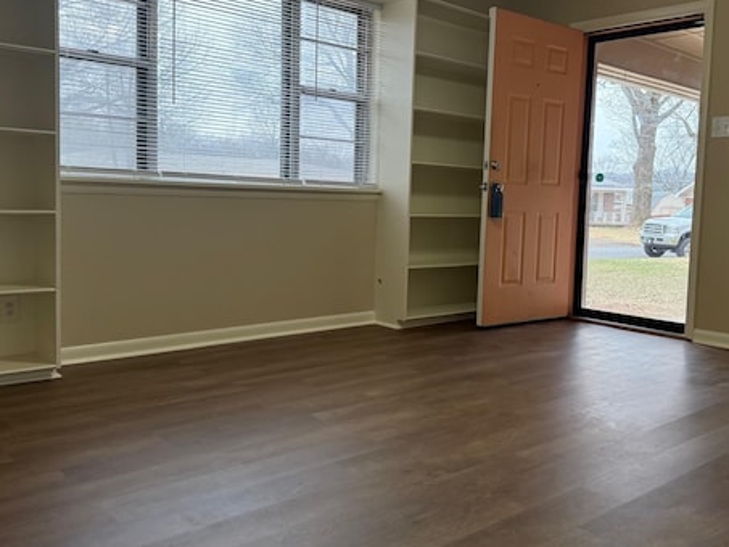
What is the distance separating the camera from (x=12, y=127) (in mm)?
3154

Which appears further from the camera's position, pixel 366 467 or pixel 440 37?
pixel 440 37

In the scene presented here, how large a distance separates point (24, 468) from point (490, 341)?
2.75 m

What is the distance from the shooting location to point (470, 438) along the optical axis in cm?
251

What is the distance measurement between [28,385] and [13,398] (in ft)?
0.64

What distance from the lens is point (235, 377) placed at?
3.28m

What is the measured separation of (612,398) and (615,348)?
3.60 ft

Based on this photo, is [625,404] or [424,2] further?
[424,2]

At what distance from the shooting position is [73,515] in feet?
6.22

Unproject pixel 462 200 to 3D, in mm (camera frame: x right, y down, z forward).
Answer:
(733, -546, 5020)

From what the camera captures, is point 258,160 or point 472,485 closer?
point 472,485

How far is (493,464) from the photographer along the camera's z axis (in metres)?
2.27

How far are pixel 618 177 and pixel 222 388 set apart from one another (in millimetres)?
3622

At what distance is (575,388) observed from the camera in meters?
3.18

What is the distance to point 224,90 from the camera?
12.9ft

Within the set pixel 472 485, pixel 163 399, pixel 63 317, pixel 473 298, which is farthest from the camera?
pixel 473 298

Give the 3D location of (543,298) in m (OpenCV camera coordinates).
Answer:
(1.30, 0.18, 4.91)

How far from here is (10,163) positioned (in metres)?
3.23

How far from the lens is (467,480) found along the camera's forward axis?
2.14 m

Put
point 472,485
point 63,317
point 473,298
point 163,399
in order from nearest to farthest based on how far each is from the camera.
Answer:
point 472,485
point 163,399
point 63,317
point 473,298

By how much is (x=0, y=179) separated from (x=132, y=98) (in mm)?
784

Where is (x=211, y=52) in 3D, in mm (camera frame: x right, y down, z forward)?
(-862, -1253, 3859)

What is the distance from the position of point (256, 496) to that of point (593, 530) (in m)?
0.95
